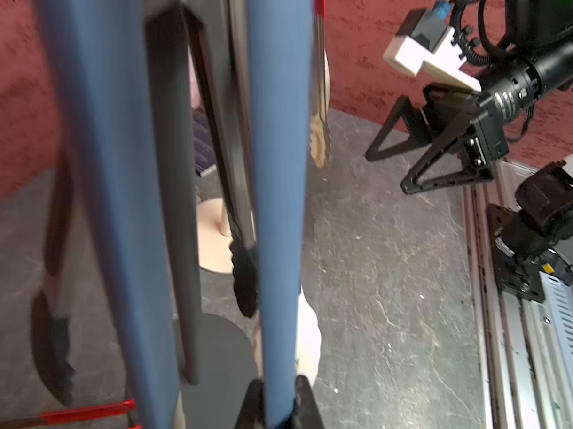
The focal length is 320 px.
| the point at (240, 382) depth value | 14 in |
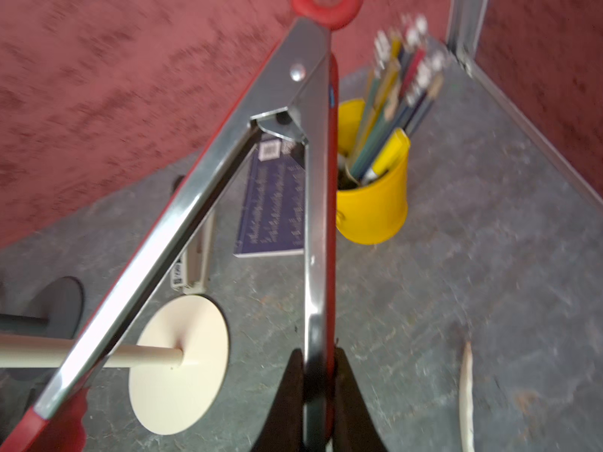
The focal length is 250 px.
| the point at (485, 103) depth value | 12 in |
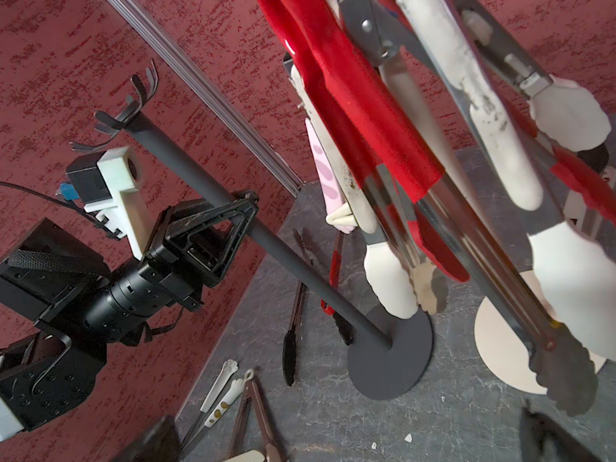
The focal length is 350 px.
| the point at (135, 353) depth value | 31 in |
